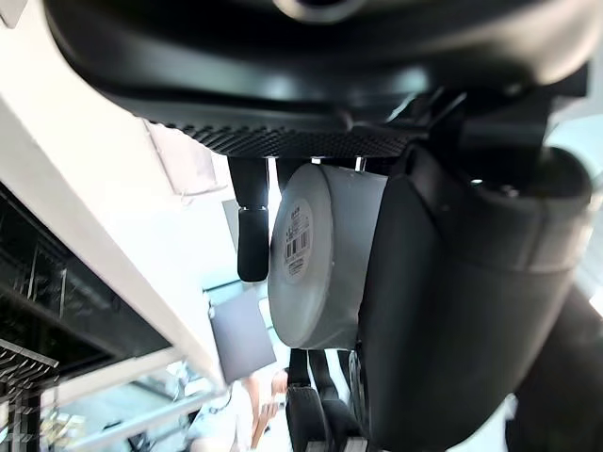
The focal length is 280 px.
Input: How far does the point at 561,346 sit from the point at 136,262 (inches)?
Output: roughly 16.2 inches
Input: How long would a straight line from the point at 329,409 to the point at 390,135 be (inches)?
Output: Roughly 5.7 inches in a straight line.
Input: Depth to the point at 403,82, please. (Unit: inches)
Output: Looks like 1.7 inches.
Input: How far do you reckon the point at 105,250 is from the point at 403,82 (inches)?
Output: Around 14.6 inches.
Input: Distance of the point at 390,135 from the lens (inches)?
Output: Maybe 2.5 inches.
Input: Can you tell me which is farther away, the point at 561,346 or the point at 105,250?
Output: I'd go with the point at 105,250.
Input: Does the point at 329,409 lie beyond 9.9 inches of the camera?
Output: No
